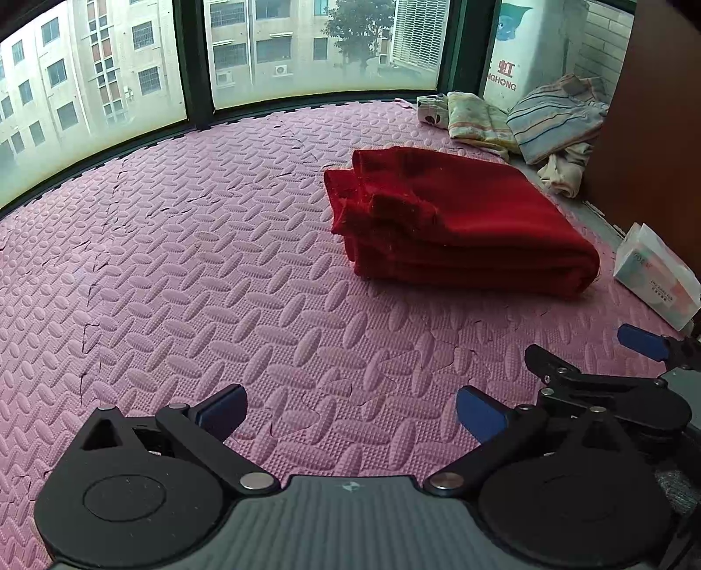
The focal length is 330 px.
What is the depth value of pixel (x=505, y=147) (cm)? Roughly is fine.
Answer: Maybe 47 centimetres.
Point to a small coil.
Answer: There isn't a small coil in this view.
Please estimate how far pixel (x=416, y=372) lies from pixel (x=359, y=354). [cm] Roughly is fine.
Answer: The distance is about 4 centimetres.
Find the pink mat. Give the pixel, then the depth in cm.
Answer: (x=198, y=272), 28 centimetres
